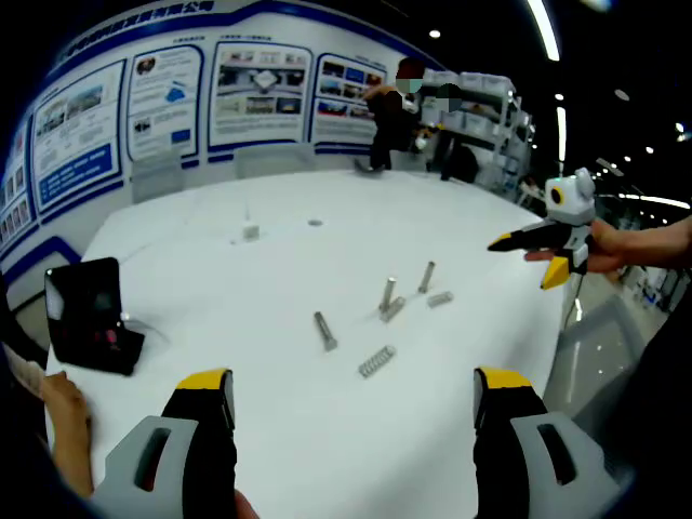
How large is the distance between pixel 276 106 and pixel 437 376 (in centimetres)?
227.1

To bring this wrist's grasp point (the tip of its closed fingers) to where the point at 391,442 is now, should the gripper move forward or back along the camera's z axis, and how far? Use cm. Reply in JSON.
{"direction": "forward", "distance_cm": 6.0}

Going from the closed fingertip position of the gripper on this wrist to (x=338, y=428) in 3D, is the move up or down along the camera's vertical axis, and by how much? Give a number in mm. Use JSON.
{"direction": "down", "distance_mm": 103}

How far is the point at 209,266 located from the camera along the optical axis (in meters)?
0.369

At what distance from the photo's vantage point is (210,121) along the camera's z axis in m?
1.379

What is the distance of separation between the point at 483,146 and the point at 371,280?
8.777 ft

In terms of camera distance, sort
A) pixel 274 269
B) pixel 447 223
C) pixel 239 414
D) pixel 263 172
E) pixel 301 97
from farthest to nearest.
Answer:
pixel 301 97 → pixel 263 172 → pixel 447 223 → pixel 274 269 → pixel 239 414

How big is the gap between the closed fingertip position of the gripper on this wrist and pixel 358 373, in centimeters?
14.5

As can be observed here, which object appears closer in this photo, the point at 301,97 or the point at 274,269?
the point at 274,269

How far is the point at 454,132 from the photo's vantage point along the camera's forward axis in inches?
81.38

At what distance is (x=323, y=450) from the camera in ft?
0.538

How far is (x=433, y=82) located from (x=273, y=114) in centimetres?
187.8

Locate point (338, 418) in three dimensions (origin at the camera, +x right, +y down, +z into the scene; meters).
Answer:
(-0.011, 0.156, 0.195)

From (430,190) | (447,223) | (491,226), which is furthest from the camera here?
(430,190)

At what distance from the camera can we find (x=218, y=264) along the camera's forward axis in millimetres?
377

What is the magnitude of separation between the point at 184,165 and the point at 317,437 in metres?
2.127

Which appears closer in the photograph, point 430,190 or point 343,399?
point 343,399

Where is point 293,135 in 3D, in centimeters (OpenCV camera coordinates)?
(-55.1, -126.8, 194.9)

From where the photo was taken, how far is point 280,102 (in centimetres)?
165.9

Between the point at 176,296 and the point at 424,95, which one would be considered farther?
the point at 424,95

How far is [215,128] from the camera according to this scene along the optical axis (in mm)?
1447

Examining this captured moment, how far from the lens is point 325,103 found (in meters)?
1.922

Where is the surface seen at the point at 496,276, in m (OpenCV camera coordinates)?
(0.345, 0.026, 0.460)

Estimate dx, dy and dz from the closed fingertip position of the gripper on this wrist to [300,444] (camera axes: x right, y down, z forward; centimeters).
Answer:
(-5.1, 11.2, 4.9)

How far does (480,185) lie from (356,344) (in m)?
2.493

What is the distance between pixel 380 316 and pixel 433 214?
0.554m

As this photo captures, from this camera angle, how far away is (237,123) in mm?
1549
